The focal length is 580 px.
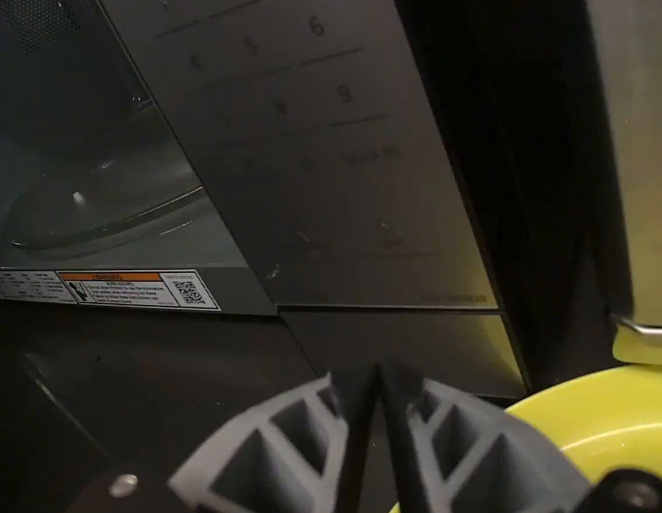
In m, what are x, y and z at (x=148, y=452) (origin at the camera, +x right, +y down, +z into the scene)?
(-0.085, 0.090, 0.265)

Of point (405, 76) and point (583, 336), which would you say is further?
point (583, 336)

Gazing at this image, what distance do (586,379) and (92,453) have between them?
23.1 cm

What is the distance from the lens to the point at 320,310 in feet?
0.66

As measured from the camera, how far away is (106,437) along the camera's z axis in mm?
286

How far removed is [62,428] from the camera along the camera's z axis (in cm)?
30.6

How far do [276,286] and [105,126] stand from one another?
456 mm

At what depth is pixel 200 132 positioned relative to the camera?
0.17 m

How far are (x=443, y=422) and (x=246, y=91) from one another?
10.0 cm

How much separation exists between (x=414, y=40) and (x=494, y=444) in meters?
0.08

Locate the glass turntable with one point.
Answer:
[104,211]

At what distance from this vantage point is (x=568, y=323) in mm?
202

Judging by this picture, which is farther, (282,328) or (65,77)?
(65,77)

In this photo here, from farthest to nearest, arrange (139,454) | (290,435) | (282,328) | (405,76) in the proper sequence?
(282,328) > (139,454) > (405,76) > (290,435)

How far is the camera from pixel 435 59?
0.12m

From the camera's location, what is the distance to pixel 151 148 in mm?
461

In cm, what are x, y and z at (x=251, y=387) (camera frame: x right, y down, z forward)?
(-3.8, 6.1, 27.3)

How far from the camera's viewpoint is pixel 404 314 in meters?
0.18
